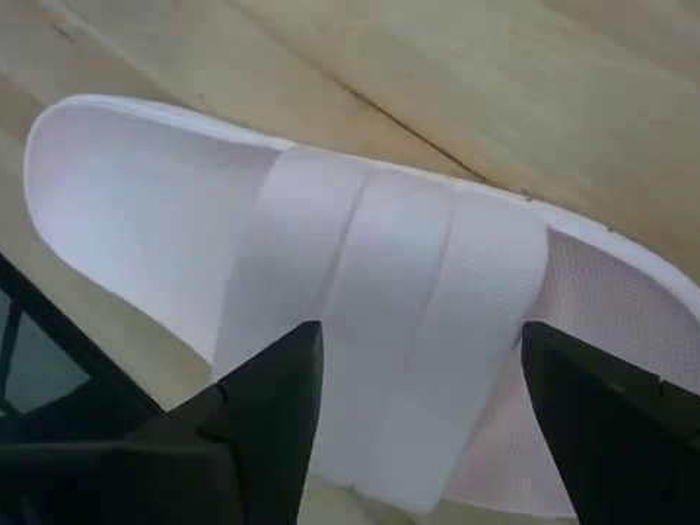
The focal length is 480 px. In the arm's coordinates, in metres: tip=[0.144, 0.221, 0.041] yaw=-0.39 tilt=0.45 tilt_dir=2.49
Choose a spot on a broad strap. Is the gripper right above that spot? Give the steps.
Broad strap: pixel (393, 277)
Where the gripper would land: (457, 319)
Gap right in the image ≈ -0.017 m
Gap up in the image ≈ 0.010 m
Image right, in the arm's axes = (cos(yaw), sin(yaw)) = (cos(-0.39), sin(-0.39)) = (0.925, -0.380)
Image up, in the arm's axes = (-sin(yaw), cos(yaw)) = (0.380, 0.925)
Move = gap right × image right + gap up × image up = -0.017 × (0.925, -0.380) + 0.010 × (0.380, 0.925) = (-0.012, 0.016) m
Target = tip + move = (0.144, 0.221) + (-0.012, 0.016) = (0.132, 0.237) m
Distance to move = √((-0.012)² + 0.016²) = 0.02000 m
Lined up (within 0.02 m)? 0.02000 ≥ 0.02, so no
